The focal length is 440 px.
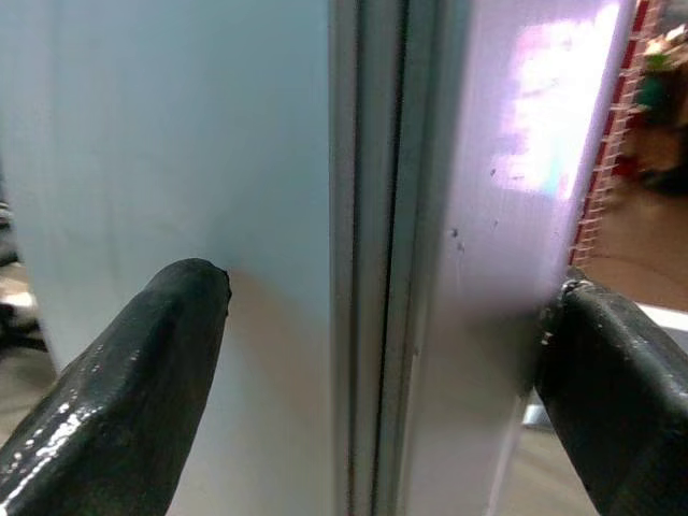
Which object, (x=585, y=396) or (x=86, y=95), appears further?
(x=86, y=95)

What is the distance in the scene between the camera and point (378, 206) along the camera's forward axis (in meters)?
0.076

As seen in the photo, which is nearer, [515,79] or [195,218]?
[515,79]

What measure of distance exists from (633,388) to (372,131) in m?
0.057

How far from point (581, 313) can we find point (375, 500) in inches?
2.69

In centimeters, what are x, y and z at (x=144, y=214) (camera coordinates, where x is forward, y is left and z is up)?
(11.0, 5.2, 1.1)

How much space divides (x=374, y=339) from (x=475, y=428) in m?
0.029

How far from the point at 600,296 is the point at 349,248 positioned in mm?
47

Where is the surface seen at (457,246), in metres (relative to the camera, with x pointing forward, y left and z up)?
(0.072, -0.019, 0.002)

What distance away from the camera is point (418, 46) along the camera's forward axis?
65 mm

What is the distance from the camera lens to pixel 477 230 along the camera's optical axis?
0.071m

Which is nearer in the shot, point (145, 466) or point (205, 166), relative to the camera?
point (145, 466)

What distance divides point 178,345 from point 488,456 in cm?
7.2

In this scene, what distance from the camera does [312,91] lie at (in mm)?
73

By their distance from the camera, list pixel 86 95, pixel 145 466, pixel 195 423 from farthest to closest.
pixel 86 95 → pixel 195 423 → pixel 145 466

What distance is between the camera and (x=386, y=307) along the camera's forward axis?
83mm

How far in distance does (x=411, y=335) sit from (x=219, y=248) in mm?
48

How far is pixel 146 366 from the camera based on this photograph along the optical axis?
0.061 metres

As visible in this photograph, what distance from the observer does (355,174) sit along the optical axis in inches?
3.00

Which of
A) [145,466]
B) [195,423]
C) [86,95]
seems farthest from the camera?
[86,95]

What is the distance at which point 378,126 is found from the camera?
0.233 feet

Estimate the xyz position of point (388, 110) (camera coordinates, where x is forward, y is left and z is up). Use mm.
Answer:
(70, -7, 24)

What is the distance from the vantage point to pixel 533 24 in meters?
0.061
